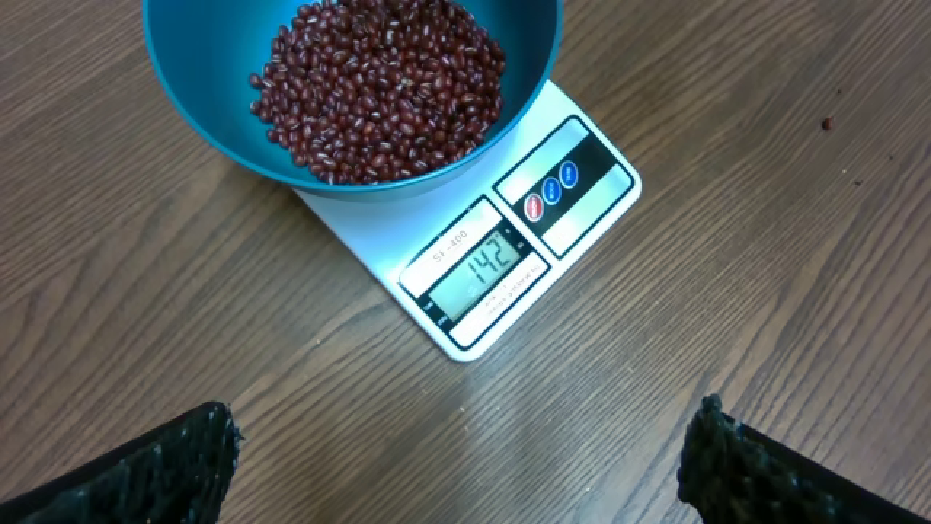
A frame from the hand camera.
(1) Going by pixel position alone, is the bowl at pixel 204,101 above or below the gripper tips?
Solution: above
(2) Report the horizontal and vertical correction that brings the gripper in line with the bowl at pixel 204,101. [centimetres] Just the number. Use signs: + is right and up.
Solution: (-11.2, 4.6)
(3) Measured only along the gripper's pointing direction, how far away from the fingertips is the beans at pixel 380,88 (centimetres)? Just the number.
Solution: 17.6
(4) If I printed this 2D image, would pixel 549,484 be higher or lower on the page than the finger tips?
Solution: lower
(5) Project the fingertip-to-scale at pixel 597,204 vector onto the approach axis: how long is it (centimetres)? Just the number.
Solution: 19.0
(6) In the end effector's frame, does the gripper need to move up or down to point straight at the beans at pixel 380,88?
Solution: up
